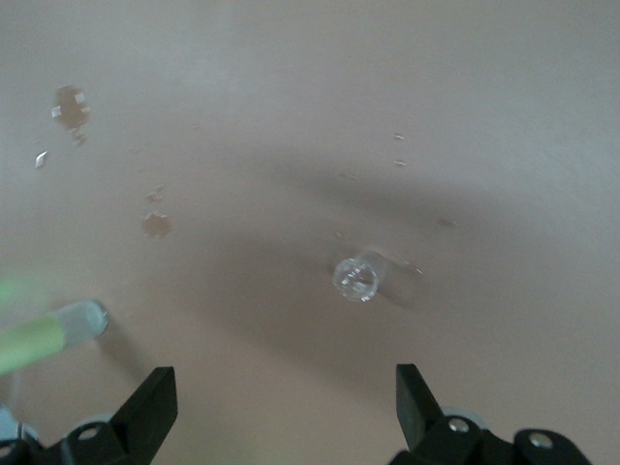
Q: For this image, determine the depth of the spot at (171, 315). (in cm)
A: 64.1
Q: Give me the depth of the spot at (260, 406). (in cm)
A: 59.1
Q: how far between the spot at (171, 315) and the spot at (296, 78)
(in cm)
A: 43.5
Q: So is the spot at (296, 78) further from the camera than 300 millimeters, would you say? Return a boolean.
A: true
